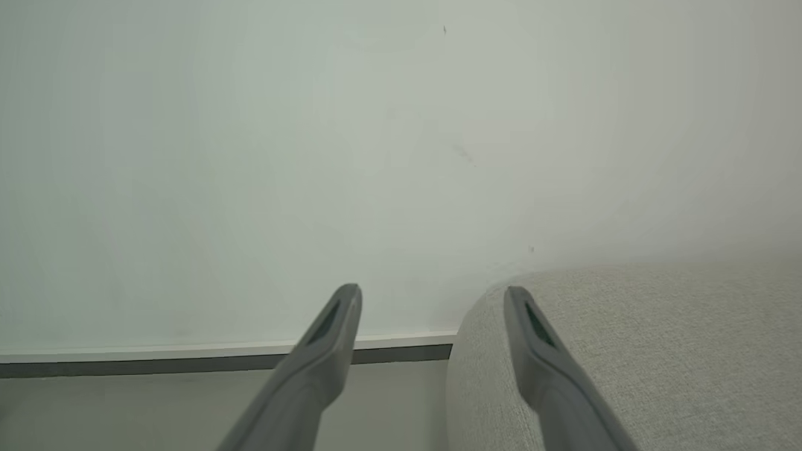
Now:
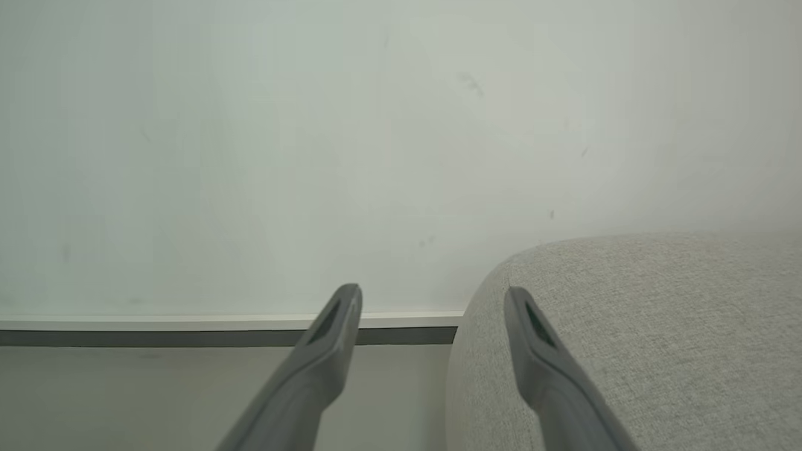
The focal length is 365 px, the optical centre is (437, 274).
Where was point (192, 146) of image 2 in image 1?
[227, 205]
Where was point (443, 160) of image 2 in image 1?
[431, 209]
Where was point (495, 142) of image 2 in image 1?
[472, 194]
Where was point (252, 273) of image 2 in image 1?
[274, 305]
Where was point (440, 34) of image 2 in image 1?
[425, 116]
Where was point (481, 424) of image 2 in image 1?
[461, 408]
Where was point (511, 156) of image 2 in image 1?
[486, 204]
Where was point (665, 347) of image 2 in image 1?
[573, 350]
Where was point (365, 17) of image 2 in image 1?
[366, 105]
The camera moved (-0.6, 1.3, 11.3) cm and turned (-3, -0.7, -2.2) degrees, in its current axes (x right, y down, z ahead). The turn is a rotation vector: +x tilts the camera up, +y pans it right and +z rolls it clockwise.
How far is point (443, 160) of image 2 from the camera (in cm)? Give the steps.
Same point in image 1: (431, 209)
Lens distortion: small
With the camera's turn undone = (431, 209) rotated by (3, 0.7, 2.2) degrees = (438, 189)
Disparity in y = 189 - 160 = 29 px
Pixels from centre = 189 - 274 = -85 px
Depth = (focal length * move down - pixels from centre * move ahead) / disparity = (365 * 1.3 - (-85) * 11.3) / 29 = (474.5 - (-960.5)) / 29 = 1435 / 29 = 49.5 cm
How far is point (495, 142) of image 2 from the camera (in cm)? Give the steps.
Same point in image 1: (472, 194)
Lens distortion: small
With the camera's turn undone = (472, 194) rotated by (3, 0.7, 2.2) degrees = (480, 175)
Disparity in y = 175 - 142 = 33 px
Pixels from centre = 175 - 274 = -99 px
Depth = (focal length * move down - pixels from centre * move ahead) / disparity = (365 * 1.3 - (-99) * 11.3) / 33 = (474.5 - (-1118.7)) / 33 = 1593.2 / 33 = 48.3 cm
